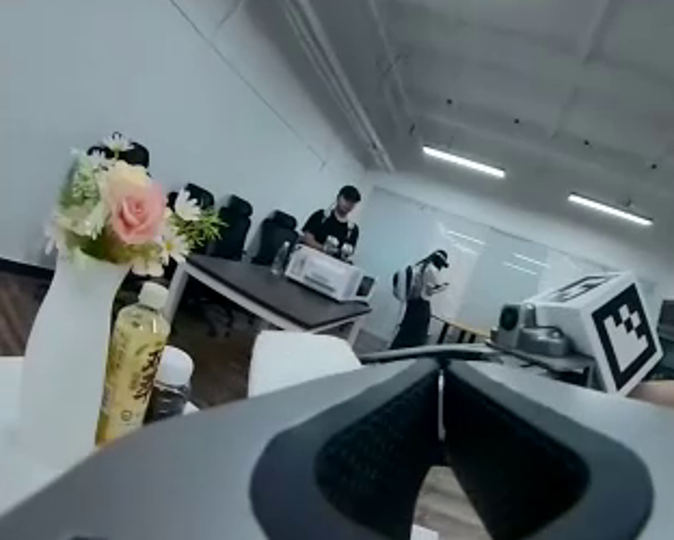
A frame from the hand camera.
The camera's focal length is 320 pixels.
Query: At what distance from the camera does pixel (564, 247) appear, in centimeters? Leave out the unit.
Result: 424.7
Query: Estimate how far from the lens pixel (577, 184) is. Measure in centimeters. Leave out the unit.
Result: 415.4
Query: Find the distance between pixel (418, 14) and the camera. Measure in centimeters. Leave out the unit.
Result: 274.4
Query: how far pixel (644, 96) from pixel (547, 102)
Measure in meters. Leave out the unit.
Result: 1.193
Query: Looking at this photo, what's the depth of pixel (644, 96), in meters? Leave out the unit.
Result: 1.997
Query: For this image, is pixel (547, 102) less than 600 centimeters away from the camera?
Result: yes
